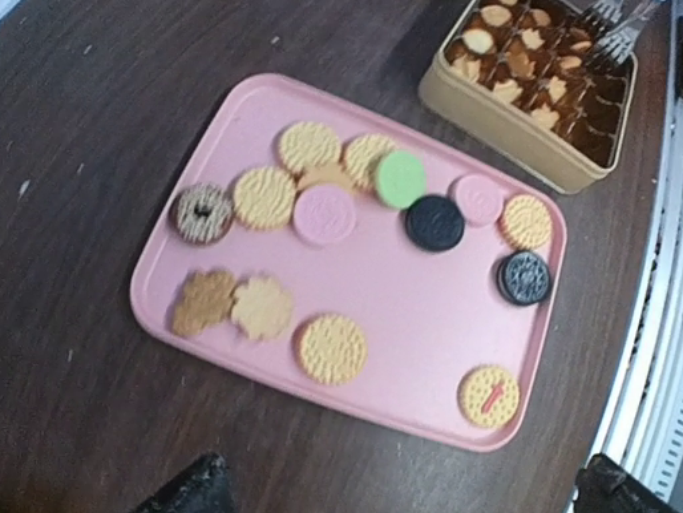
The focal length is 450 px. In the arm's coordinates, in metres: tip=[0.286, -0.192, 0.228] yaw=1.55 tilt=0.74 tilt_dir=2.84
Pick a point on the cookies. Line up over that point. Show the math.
Cookies: at (331, 348)
Going straight down, the gripper lands at: (329, 412)
Offset right in the picture ≈ -0.001 m
Offset up in the picture ≈ 0.045 m
Picture right, in the arm's axes = (cos(yaw), sin(yaw)) = (cos(1.55), sin(1.55)) = (0.021, 1.000)
Picture up, in the arm's axes = (-sin(yaw), cos(yaw)) = (-1.000, 0.021)
Move = offset right · picture right + offset up · picture up = -0.001 · (0.021, 1.000) + 0.045 · (-1.000, 0.021) = (-0.045, 0.000) m
Target = tip + move = (0.286, -0.192) + (-0.045, 0.000) = (0.241, -0.192) m
Distance to move = √((-0.045)² + 0.000²) = 0.045 m
Lined up already (within 0.02 m)? 0.045 ≥ 0.02, so no
